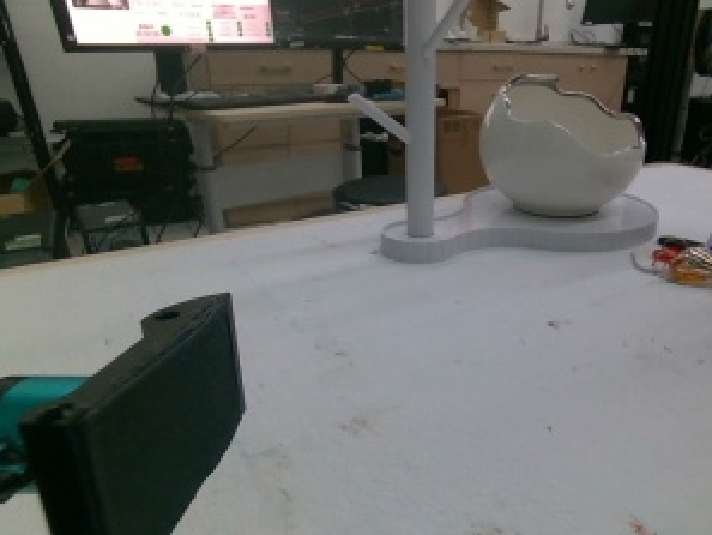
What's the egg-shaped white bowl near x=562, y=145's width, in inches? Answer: 5.0 in
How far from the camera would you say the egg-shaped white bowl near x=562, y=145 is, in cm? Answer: 38.0 cm
